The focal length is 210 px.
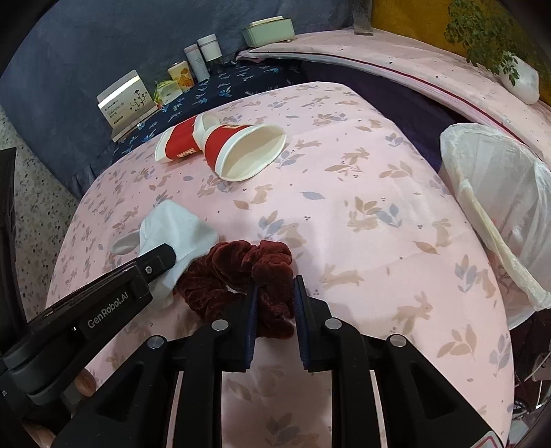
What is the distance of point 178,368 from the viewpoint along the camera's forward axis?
62 millimetres

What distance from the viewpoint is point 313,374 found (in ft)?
0.356

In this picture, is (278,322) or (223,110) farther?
(223,110)

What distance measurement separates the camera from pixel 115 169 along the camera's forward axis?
0.378m

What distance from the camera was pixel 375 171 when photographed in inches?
7.03

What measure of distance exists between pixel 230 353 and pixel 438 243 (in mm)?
155

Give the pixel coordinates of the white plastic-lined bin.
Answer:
(499,214)

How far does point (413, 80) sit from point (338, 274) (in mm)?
377

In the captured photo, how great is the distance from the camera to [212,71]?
0.724m

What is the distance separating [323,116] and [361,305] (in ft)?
0.767

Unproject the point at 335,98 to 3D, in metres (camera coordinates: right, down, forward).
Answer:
(0.090, -0.207, 0.274)

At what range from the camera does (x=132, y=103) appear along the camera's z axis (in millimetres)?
604

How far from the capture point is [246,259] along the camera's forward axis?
0.384 feet

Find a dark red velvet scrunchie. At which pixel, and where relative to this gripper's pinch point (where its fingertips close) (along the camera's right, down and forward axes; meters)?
(241,272), offset (-0.021, -0.014, -0.011)

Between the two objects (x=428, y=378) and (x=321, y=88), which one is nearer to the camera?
(x=428, y=378)

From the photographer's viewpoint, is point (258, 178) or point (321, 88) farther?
point (321, 88)

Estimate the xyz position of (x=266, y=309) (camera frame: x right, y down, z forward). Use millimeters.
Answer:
(-6, 41, 107)

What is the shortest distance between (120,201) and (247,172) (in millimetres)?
226

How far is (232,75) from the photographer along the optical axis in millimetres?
635
